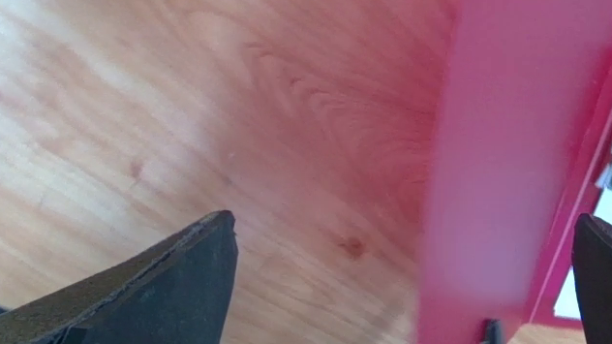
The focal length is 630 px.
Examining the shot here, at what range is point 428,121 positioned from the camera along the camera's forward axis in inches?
14.47

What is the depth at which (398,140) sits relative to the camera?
14.36 inches

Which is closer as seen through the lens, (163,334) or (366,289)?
(163,334)

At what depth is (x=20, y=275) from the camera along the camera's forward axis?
32.3cm

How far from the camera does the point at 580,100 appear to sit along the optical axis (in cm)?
39.5

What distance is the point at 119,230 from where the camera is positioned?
330 millimetres

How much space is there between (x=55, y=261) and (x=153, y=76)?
0.331 ft

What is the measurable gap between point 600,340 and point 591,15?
31.6 centimetres

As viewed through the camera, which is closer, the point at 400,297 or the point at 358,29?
the point at 358,29

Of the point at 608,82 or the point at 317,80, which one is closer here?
the point at 317,80

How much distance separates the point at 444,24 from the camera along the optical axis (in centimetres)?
35.1

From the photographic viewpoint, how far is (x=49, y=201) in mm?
316

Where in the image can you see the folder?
(549, 84)

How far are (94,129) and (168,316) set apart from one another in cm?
21.8

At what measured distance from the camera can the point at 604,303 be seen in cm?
11.8

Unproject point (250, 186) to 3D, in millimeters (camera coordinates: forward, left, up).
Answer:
(345, 28, -8)

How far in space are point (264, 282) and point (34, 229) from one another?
0.392 feet

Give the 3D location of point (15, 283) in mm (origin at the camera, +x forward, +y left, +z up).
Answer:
(323, 135, -52)
